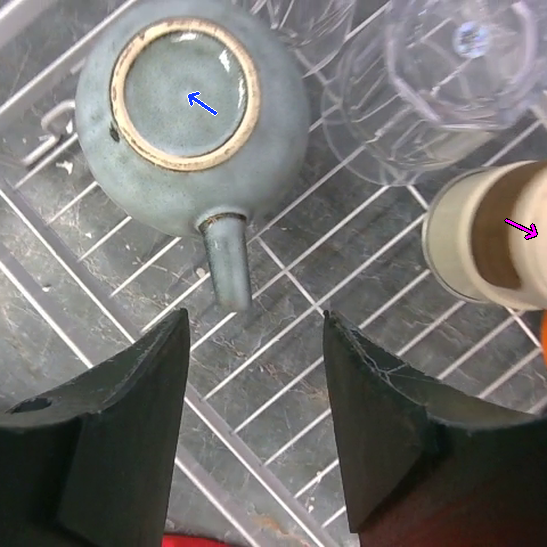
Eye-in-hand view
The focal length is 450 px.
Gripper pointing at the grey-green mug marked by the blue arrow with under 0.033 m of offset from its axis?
Nope.

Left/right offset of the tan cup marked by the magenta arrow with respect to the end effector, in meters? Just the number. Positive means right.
+0.107

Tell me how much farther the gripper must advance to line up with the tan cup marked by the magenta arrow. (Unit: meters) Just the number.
0.037

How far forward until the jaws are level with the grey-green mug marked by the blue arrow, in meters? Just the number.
0.068

